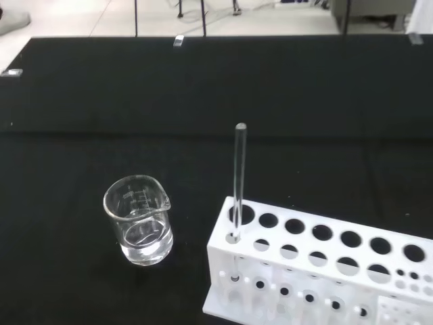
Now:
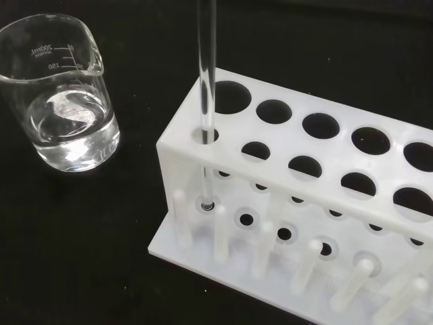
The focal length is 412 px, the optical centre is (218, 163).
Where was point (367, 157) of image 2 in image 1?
[321, 242]
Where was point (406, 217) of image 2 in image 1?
[342, 273]
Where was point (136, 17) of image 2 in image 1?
[171, 154]
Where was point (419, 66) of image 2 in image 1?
[360, 171]
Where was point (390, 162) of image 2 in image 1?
[333, 243]
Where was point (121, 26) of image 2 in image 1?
[162, 162]
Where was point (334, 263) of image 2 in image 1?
[316, 307]
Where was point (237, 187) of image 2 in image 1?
[252, 264]
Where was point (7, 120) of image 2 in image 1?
[100, 235]
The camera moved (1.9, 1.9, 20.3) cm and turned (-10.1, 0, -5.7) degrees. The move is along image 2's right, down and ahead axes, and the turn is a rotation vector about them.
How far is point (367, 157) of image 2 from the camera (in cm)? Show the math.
In image 1: (321, 242)
Lens distortion: small
With the camera's turn undone = (321, 242) rotated by (10.1, 0, 5.7) degrees = (314, 178)
Disparity in x = 314 - 367 = -53 px
Pixels from centre = 314 - 218 = 96 px
Depth = (focal length · move right - pixels from centre · move ahead) / disparity = (412 · 1.9 - 96 · 20.3) / (-53) = (782.8 - 1948.8) / (-53) = -1166 / (-53) = 22.0 cm
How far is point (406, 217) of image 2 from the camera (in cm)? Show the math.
In image 1: (342, 273)
Lens distortion: small
With the camera's turn undone = (342, 273) rotated by (10.1, 0, 5.7) degrees = (330, 209)
Disparity in x = 330 - 406 = -76 px
Pixels from centre = 330 - 218 = 112 px
Depth = (focal length · move right - pixels from centre · move ahead) / disparity = (412 · 1.9 - 112 · 20.3) / (-76) = (782.8 - 2273.6) / (-76) = -1490.8 / (-76) = 19.6 cm
